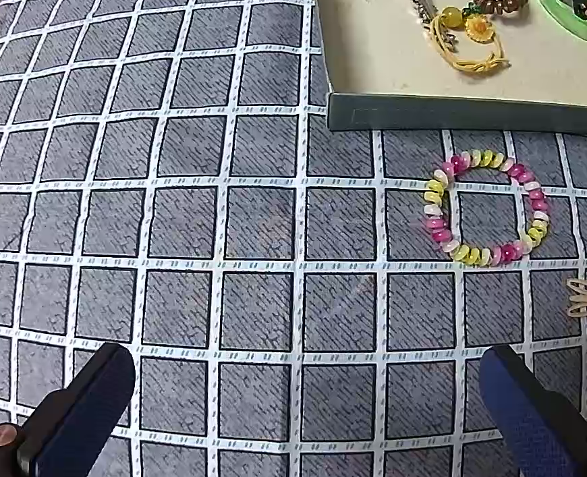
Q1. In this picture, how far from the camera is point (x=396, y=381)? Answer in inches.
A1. I'd say 7.2 in.

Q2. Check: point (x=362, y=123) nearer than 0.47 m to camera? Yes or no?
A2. Yes

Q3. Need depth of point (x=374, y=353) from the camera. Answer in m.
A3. Depth: 0.188 m.

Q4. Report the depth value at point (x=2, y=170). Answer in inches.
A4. Estimated at 8.5 in.

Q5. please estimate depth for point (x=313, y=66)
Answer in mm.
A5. Approximately 227 mm.

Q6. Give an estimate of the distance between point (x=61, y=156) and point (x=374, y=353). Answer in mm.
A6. approx 205 mm

